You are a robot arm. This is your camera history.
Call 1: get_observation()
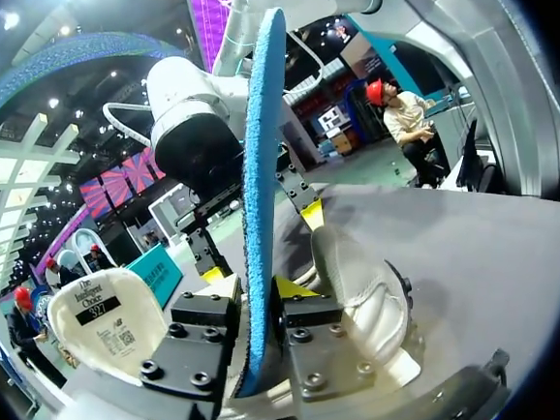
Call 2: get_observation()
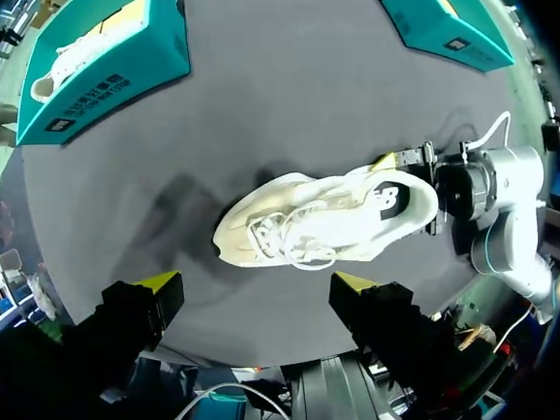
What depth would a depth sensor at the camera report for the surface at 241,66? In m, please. 0.25 m
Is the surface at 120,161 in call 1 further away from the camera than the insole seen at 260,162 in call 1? Yes
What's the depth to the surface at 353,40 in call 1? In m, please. 4.33 m
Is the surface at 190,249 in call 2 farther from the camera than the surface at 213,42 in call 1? No
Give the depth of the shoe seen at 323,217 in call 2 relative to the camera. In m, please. 0.21 m
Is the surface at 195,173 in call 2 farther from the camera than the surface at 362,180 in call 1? No
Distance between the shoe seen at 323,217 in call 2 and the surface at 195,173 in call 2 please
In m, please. 0.19 m
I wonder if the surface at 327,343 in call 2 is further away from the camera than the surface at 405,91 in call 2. Yes
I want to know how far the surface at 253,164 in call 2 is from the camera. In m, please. 0.28 m
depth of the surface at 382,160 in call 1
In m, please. 3.16 m
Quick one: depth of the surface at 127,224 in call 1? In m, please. 5.78 m
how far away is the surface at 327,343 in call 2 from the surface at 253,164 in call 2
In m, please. 0.38 m
